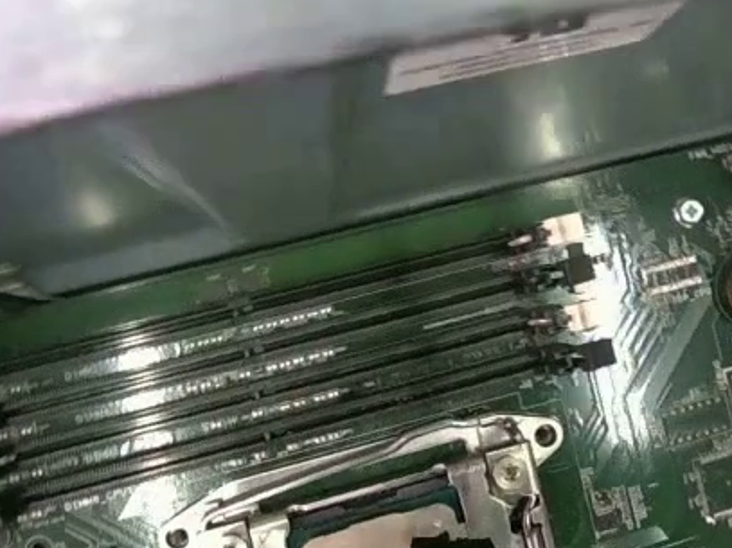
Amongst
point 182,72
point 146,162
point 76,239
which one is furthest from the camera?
point 76,239

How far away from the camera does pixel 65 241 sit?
142 millimetres

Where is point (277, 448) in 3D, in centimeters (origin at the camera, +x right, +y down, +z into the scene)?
(-2.2, 4.3, 17.8)

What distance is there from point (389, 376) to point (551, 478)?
51 mm

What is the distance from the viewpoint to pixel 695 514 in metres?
0.183

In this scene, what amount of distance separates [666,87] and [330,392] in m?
0.107

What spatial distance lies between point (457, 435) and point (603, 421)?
4.0cm

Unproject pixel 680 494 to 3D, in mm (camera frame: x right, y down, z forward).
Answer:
(84, 59, 183)

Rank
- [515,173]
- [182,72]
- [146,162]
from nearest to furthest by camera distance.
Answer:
[182,72], [146,162], [515,173]

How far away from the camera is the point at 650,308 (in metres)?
0.185

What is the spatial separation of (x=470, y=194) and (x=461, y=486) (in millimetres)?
73

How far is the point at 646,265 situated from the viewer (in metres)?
0.185

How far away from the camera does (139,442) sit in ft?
0.578

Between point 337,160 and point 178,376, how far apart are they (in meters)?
0.091

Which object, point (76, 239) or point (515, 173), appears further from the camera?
point (515, 173)

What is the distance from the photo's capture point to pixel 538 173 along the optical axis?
178 millimetres

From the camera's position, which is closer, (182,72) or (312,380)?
(182,72)

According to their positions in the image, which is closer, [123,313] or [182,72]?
[182,72]

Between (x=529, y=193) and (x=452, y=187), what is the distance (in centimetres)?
2.4

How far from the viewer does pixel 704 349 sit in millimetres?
185

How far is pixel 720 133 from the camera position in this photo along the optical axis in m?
0.184

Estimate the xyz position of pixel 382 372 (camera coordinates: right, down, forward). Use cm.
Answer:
(0.4, 2.5, 17.9)

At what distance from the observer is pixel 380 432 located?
0.179m
